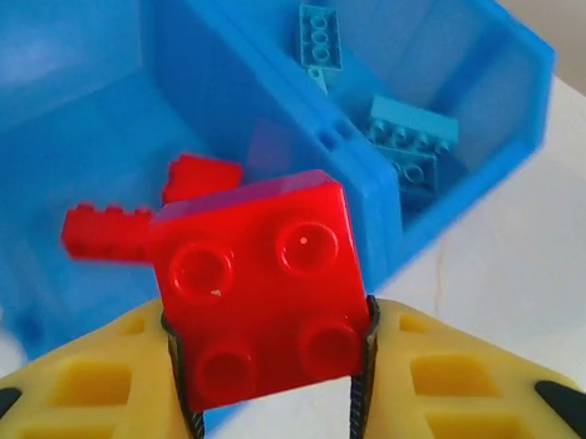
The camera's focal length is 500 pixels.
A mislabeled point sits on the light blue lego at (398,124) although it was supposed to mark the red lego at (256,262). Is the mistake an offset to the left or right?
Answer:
Right.
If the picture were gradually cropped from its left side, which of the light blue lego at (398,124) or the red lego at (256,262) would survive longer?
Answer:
The light blue lego.
